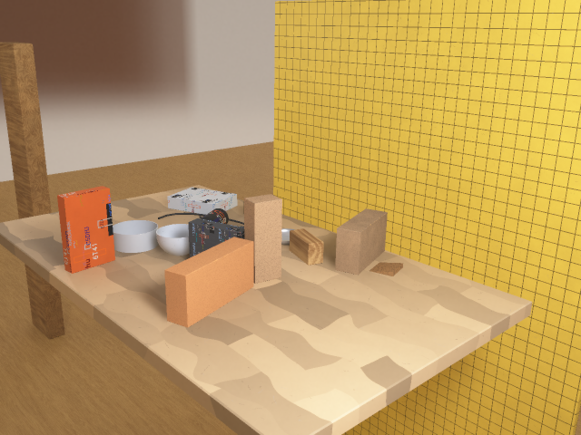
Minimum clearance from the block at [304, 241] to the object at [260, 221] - 7.9cm
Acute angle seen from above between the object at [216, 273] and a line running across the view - 59 deg
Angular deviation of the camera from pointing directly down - 72 deg
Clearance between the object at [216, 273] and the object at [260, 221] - 1.4cm
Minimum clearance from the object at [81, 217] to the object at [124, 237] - 3.4cm
